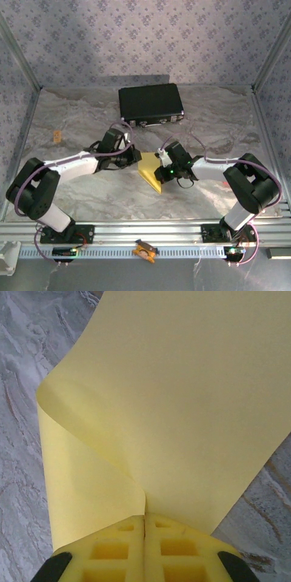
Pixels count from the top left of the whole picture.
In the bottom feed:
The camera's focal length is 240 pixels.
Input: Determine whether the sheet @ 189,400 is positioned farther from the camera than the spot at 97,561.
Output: Yes.
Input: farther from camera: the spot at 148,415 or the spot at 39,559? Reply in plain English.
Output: The more distant is the spot at 39,559.
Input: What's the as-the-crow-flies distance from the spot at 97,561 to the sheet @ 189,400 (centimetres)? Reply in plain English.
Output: It's about 6 cm.
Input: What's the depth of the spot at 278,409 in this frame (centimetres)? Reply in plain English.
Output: That's 8 cm.
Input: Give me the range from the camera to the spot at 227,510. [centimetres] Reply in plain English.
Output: That's 8 cm.
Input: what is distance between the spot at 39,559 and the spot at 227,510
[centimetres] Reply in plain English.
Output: Around 10 cm.
